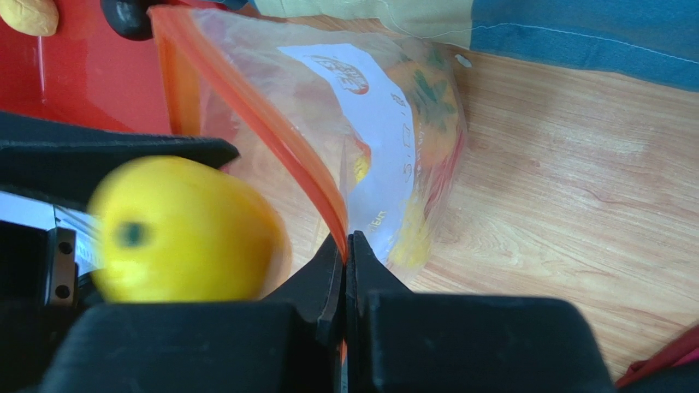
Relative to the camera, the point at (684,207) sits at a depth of 10.6 inches.
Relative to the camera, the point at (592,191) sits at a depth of 11.5 inches.
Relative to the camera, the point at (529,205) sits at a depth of 12.4 inches.
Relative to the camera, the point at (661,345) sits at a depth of 11.9 inches.
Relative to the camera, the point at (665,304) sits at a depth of 11.5 inches.
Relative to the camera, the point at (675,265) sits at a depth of 11.1 inches.
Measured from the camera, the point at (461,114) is 11.9 inches away.
